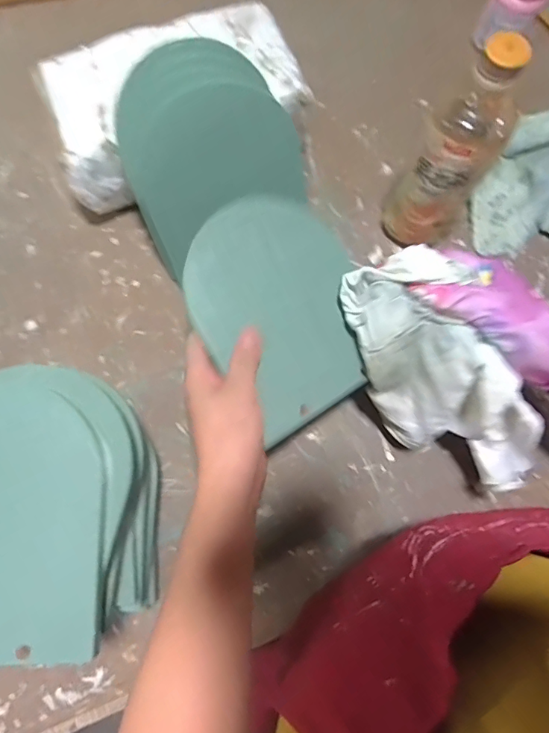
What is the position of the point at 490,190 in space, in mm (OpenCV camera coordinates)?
(232, -189, 486)

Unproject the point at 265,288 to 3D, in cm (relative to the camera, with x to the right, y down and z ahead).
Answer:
(-0.8, -6.3, 36.4)

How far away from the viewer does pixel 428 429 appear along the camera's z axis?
391 mm

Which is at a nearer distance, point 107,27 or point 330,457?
point 330,457

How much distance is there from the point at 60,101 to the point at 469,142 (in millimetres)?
348

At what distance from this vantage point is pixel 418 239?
449mm

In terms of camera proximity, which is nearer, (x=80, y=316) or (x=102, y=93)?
(x=102, y=93)

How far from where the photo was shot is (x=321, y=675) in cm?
22.5

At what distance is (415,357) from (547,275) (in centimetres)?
23.4

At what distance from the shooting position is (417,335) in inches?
13.47

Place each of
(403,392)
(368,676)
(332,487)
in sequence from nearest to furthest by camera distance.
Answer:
(368,676) → (403,392) → (332,487)

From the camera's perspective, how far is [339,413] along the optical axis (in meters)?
0.448

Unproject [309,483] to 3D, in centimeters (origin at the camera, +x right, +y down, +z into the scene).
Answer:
(3.3, 11.2, 43.5)

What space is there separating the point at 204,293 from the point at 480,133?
0.237m

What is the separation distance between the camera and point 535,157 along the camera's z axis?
479mm

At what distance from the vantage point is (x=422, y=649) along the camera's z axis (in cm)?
19.9

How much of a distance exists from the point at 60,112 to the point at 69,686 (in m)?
0.506

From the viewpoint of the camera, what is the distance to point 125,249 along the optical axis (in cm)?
48.6

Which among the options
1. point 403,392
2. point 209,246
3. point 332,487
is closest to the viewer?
point 209,246

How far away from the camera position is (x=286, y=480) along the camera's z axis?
435 mm

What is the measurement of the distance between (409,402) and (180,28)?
0.394m

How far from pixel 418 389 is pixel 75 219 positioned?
400mm

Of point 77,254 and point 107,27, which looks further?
point 107,27
